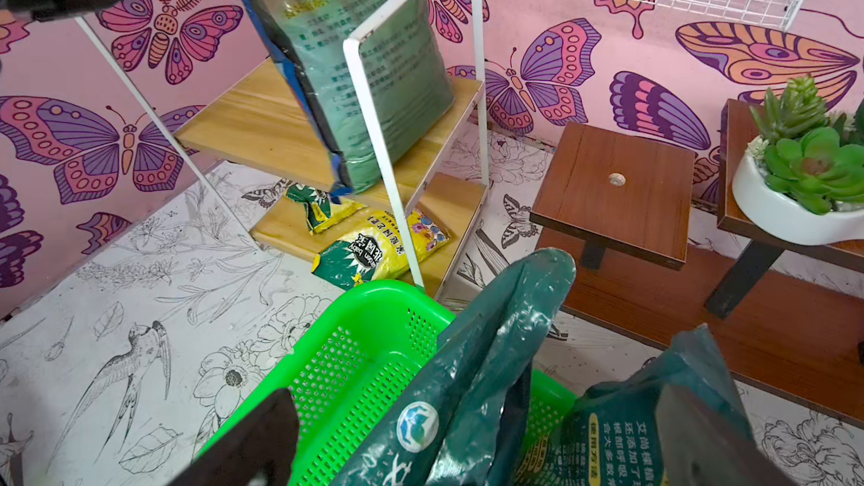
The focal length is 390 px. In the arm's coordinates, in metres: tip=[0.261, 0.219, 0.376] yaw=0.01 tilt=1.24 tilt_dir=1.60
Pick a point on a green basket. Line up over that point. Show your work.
Green basket: pixel (355, 365)
Where the gripper would land: (487, 480)
Offset right in the image ≈ -0.155 m
Offset up in the image ≈ 0.144 m
Image right, in the arm's axes = (cos(yaw), sin(yaw)) = (cos(0.01), sin(0.01)) = (1.000, 0.010)
Image up, in the arm's axes = (-sin(yaw), cos(yaw)) = (-0.010, 1.000)
Move = offset right × image right + offset up × image up = -0.155 × (1.000, 0.010) + 0.144 × (-0.010, 1.000) = (-0.156, 0.142) m
Target = tip + move = (0.261, 0.219) + (-0.156, 0.142) = (0.105, 0.361) m
Distance to move = √((-0.156)² + 0.142²) = 0.211 m
Lined up already (within 0.02 m)? 0.211 ≥ 0.02, so no
